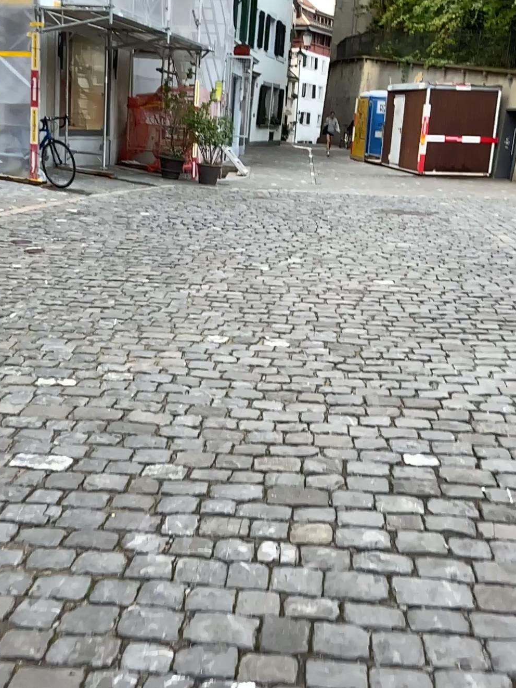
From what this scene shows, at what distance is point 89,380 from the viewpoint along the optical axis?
12.8ft

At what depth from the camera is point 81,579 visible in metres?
2.30

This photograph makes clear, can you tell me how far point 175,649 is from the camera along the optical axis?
79.5 inches

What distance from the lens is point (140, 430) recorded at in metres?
3.34

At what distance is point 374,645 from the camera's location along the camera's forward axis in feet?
6.77

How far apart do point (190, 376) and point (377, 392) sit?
90cm

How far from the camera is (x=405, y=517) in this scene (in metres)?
2.72

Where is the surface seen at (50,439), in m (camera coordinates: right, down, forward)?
(-0.81, 0.37, 3.22)

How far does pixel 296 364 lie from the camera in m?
4.24

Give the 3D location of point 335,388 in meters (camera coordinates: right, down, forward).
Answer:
(0.36, 0.21, 3.92)

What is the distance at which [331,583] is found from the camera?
2326mm

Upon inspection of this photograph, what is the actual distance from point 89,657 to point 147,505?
787mm

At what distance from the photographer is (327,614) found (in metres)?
2.18

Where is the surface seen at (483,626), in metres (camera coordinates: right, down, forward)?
(0.58, 0.73, 2.16)

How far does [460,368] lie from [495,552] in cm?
181
